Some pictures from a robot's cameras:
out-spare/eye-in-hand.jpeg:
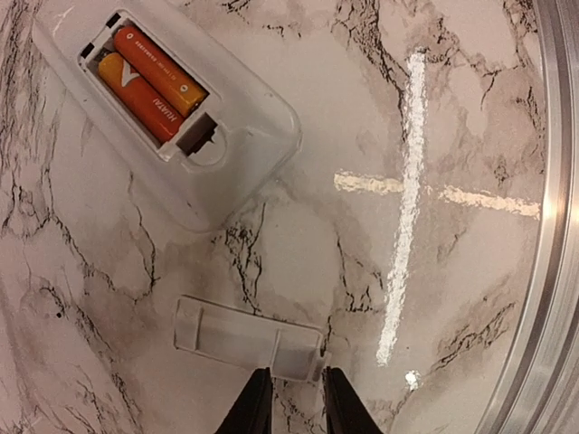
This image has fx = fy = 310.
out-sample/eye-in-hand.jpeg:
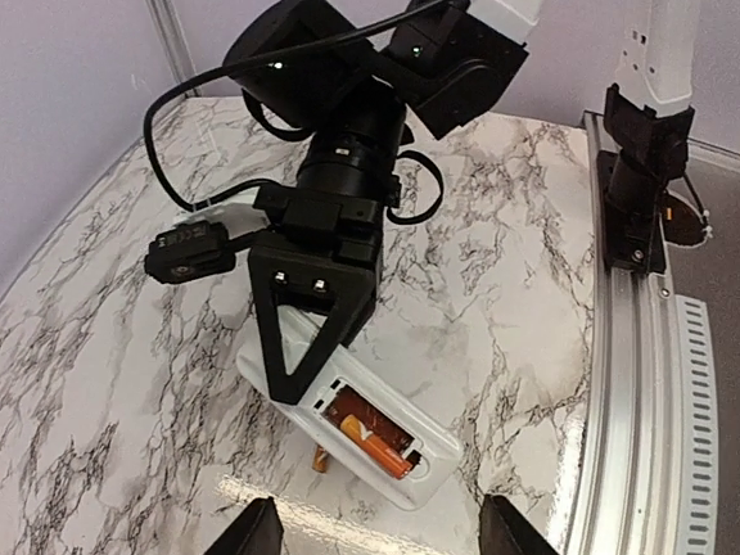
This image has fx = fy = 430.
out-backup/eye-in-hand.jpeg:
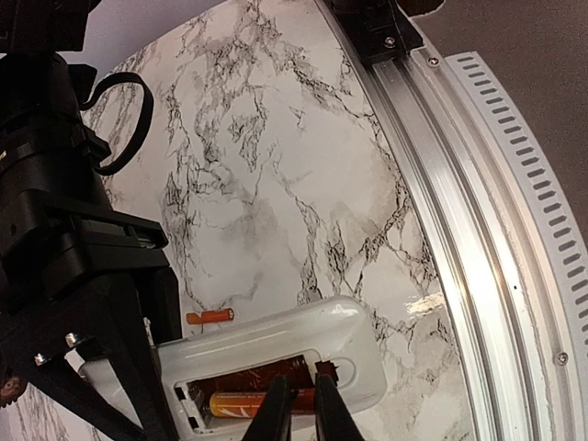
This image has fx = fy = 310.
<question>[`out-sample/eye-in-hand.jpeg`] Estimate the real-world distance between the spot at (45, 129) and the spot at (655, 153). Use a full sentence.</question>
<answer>The vector from the spot at (45, 129) to the spot at (655, 153) has a length of 78.0 centimetres.</answer>
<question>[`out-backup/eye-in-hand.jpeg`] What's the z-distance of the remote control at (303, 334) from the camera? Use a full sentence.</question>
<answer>The depth at the remote control at (303, 334) is 10.4 centimetres.</answer>
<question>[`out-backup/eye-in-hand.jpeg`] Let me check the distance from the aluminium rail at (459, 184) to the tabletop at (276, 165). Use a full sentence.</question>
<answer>The actual distance between the aluminium rail at (459, 184) and the tabletop at (276, 165) is close to 15.5 centimetres.</answer>
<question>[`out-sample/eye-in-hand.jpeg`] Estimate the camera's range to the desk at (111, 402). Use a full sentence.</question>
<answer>The desk at (111, 402) appears at a camera distance of 34.7 centimetres.</answer>
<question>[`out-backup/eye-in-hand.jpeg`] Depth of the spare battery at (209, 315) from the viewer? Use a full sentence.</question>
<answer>From where the picture was taken, the spare battery at (209, 315) is about 24.5 centimetres away.</answer>
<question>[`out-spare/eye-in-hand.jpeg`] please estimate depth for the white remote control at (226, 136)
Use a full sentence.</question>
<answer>The depth at the white remote control at (226, 136) is 7.7 centimetres.</answer>
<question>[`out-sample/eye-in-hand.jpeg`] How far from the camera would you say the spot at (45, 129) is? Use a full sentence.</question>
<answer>Seen from the camera, the spot at (45, 129) lies at a depth of 50.4 centimetres.</answer>
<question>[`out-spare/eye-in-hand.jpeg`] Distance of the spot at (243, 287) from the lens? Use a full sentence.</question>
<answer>From where the picture was taken, the spot at (243, 287) is about 10.5 centimetres away.</answer>
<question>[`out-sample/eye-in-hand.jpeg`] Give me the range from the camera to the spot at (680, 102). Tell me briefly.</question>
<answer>The depth at the spot at (680, 102) is 29.2 centimetres.</answer>
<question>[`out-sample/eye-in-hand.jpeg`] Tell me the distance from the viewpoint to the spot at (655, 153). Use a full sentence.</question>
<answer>Judging by eye, the spot at (655, 153) is 33.0 centimetres from the camera.</answer>
